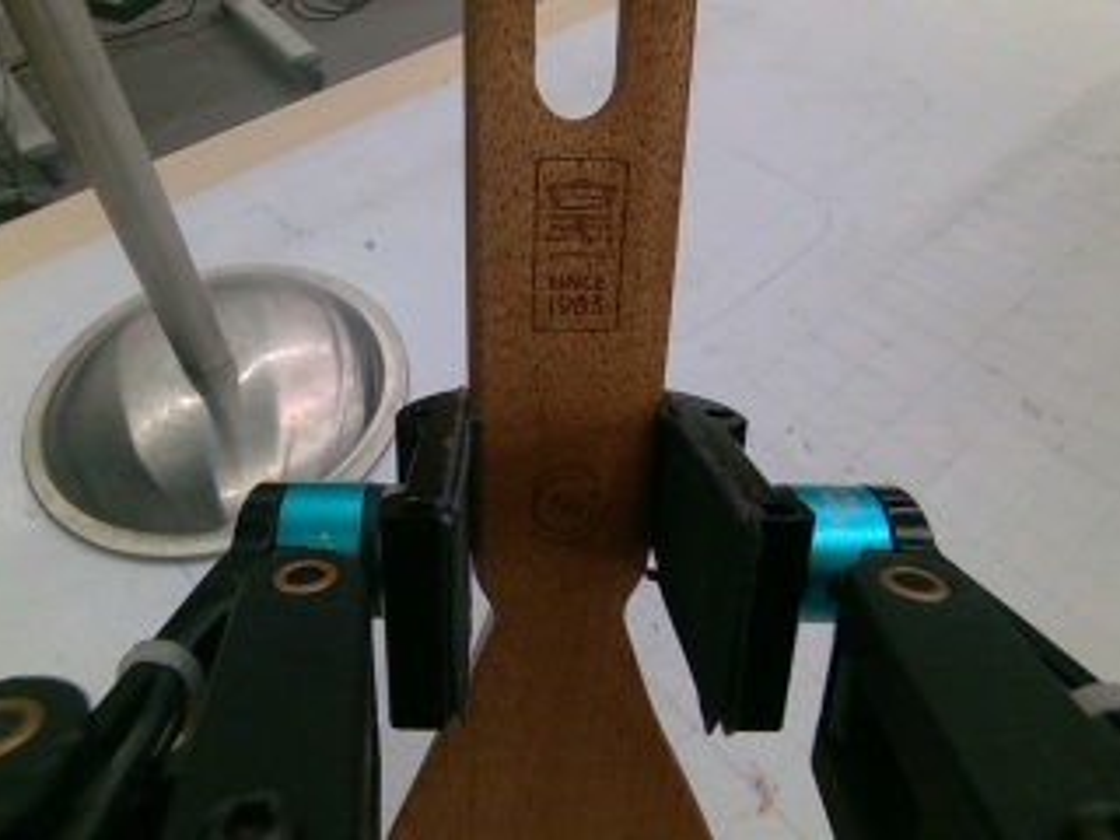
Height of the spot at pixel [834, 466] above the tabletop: 0 millimeters
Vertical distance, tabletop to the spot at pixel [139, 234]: 84 millimeters
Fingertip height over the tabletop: 136 millimeters
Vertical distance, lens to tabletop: 231 millimeters
